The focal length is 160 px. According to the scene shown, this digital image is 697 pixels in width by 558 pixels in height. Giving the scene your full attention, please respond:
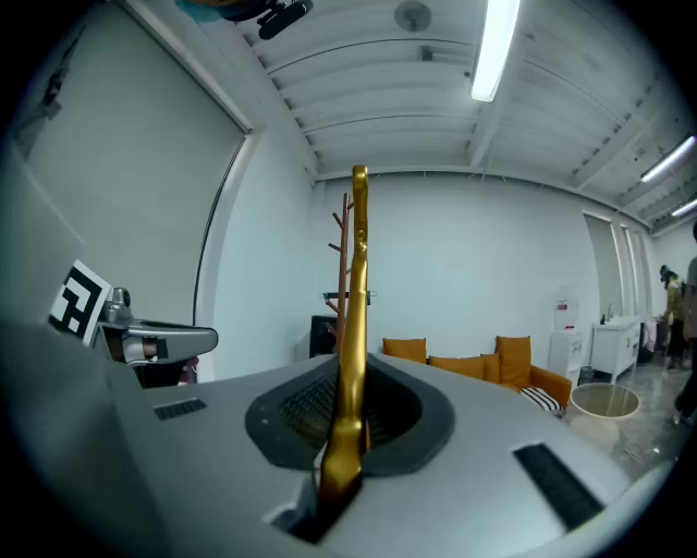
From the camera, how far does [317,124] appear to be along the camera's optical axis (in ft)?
4.51

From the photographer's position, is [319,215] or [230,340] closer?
[230,340]

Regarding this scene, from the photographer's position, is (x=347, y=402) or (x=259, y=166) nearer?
(x=347, y=402)

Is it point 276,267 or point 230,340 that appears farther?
point 276,267

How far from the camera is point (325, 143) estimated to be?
5.326 ft

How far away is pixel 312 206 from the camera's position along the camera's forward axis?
201.1 centimetres

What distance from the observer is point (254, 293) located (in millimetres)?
1128

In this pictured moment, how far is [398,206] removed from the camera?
1763 millimetres

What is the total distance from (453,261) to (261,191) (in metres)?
1.88

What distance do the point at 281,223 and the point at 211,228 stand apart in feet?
2.04

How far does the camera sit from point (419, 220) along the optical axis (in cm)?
167.1

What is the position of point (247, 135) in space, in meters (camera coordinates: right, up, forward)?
(-0.976, 1.293, 1.097)

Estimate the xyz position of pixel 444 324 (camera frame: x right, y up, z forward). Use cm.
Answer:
(87.9, -47.4, 141.5)

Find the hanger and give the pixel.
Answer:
(354, 328)

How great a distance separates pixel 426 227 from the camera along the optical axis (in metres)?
1.64

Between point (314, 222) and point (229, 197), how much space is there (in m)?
1.10

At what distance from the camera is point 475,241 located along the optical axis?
1483mm

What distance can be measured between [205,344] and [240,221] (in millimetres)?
1144
